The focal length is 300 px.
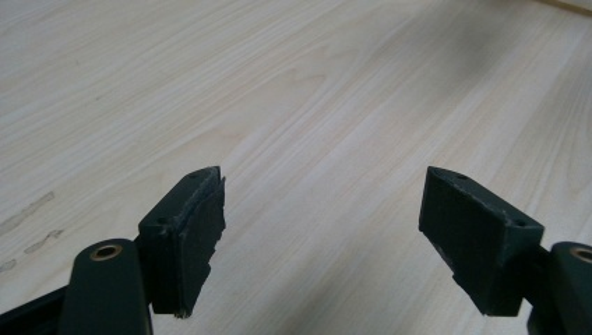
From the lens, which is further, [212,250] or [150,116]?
[150,116]

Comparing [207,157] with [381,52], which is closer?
[207,157]

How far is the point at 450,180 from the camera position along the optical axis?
0.089 metres

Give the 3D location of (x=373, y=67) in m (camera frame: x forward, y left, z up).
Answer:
(0.232, -0.059, 0.077)

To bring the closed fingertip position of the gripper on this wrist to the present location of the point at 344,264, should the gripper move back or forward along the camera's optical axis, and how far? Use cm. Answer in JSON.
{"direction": "forward", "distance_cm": 3.7}

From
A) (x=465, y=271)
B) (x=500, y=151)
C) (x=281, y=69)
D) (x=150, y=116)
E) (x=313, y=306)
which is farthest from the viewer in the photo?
(x=281, y=69)

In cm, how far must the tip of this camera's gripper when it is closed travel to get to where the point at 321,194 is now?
5.9

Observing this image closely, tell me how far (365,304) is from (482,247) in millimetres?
79

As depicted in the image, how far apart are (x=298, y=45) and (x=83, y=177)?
18.1cm

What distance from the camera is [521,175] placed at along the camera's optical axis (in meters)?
0.176

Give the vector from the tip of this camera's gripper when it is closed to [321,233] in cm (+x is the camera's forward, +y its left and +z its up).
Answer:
(4.6, -0.4, -2.7)

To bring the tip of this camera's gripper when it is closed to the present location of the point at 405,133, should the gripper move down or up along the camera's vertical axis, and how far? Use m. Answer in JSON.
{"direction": "up", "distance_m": 0.030}

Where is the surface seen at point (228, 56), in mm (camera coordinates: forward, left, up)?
(243, 55, 89)

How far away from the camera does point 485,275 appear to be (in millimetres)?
74

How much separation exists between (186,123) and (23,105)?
0.412ft

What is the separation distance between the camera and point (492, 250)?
0.236ft

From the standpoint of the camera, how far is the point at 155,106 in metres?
0.214

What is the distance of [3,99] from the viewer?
22.1cm

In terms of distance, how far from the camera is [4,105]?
218 mm

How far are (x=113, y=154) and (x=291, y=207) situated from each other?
12.0 centimetres

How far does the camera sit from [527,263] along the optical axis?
2.72 inches

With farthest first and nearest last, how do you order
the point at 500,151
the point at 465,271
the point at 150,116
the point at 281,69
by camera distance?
1. the point at 281,69
2. the point at 150,116
3. the point at 500,151
4. the point at 465,271

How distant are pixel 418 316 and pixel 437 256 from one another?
31mm

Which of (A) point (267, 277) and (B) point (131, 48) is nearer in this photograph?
(A) point (267, 277)

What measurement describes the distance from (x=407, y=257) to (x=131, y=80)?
22.6cm

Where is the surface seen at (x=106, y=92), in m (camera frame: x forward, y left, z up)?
(0.223, 0.140, 0.056)

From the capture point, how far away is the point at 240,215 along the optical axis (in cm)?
16.6
